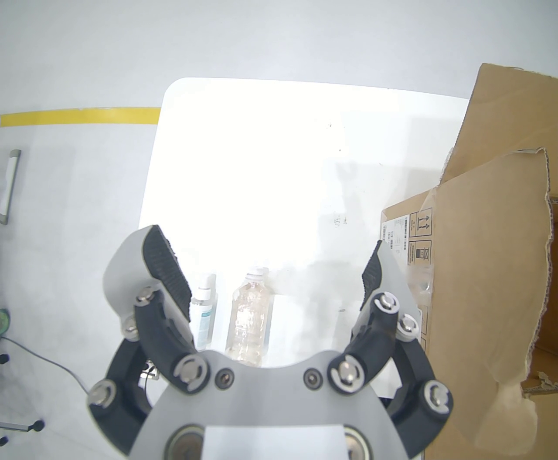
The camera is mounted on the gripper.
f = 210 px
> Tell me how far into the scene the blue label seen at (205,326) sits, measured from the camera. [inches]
15.1 inches
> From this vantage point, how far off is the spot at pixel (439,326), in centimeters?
19.8 centimeters
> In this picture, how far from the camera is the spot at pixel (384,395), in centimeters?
36.6 centimeters
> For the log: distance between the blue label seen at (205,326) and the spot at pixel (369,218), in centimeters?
36.8 centimeters
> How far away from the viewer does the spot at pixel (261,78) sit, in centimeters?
108.8 centimeters
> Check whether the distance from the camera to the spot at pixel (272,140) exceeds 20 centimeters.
yes
